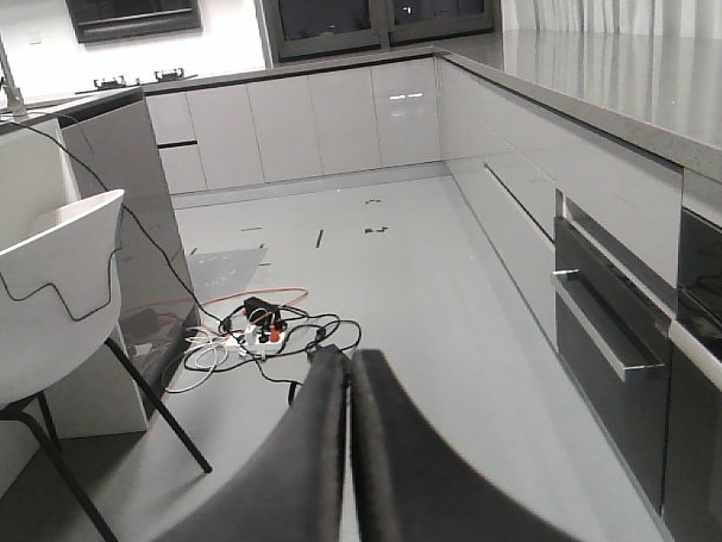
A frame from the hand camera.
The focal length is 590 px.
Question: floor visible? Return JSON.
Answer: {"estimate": true}

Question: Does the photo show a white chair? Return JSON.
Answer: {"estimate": true}

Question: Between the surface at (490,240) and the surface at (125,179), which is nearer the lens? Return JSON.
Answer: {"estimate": "surface at (125,179)"}

